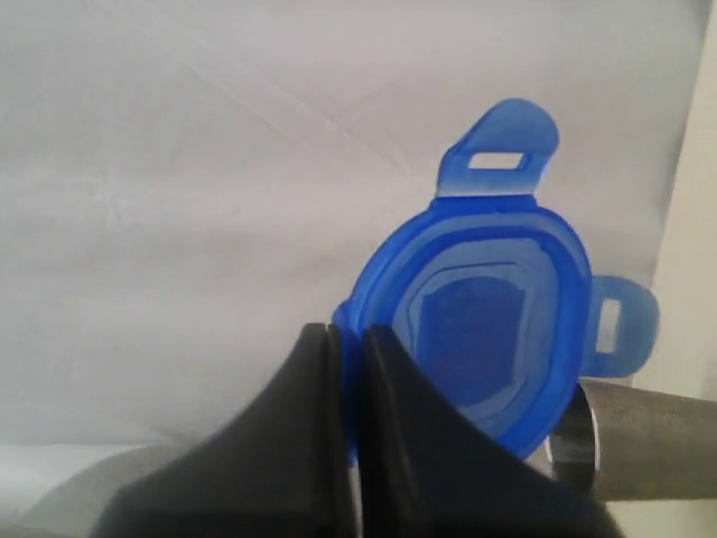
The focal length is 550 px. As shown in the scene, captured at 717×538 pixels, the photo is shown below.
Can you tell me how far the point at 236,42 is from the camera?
0.477 metres

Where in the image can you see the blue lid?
[482,307]

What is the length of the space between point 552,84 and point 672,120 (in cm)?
11.1

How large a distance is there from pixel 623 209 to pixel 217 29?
0.392 m

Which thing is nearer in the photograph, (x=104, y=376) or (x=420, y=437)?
(x=420, y=437)

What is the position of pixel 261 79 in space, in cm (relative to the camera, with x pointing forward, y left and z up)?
(48.3, 8.3, 14.4)

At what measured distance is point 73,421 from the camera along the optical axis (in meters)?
0.546

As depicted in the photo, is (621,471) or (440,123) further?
(440,123)

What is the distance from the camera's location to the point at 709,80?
1.502 ft

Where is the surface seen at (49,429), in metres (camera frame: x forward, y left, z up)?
(0.548, 0.302, -0.182)

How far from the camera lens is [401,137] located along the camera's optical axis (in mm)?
489

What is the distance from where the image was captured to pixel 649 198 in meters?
0.502

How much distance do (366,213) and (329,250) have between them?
0.160ft

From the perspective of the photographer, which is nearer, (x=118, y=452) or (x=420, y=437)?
(x=420, y=437)

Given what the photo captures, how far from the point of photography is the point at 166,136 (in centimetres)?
49.6

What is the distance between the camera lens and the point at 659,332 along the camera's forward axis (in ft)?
1.695

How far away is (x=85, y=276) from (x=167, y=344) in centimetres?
9.9

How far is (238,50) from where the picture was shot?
47.9 centimetres

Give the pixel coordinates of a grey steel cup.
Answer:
(638, 439)
